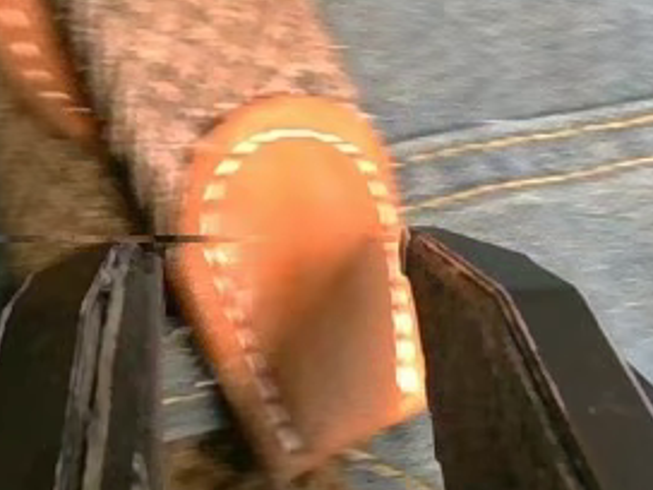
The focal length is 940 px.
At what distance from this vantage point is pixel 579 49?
148mm

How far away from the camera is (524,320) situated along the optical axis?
76 mm

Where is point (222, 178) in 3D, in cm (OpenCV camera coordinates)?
(-1.1, -0.7, 9.8)

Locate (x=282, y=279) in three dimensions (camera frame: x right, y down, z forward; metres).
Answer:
(-0.005, 0.004, 0.099)

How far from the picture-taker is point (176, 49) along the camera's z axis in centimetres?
9.9

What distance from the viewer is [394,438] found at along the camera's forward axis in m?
0.12

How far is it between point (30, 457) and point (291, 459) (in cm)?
4.2

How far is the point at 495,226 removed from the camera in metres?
0.14

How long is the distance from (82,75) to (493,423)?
56 mm

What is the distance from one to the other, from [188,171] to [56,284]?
0.071 feet

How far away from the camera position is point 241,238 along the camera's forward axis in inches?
3.89

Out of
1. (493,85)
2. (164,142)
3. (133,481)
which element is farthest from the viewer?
(493,85)

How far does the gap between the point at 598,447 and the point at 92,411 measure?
3.5cm

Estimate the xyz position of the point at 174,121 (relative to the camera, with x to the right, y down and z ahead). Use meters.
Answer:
(-0.016, -0.013, 0.097)

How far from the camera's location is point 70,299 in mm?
77

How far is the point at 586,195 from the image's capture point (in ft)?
0.48

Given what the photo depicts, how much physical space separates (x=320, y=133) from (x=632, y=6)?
73mm

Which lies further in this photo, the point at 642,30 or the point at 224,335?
the point at 642,30

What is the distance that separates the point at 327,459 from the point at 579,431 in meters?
0.04

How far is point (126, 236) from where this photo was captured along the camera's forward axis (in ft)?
0.33

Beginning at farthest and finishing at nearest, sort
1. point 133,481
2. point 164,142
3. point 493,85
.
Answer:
1. point 493,85
2. point 164,142
3. point 133,481

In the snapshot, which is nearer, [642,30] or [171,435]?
[171,435]

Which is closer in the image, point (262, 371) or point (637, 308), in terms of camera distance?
point (262, 371)
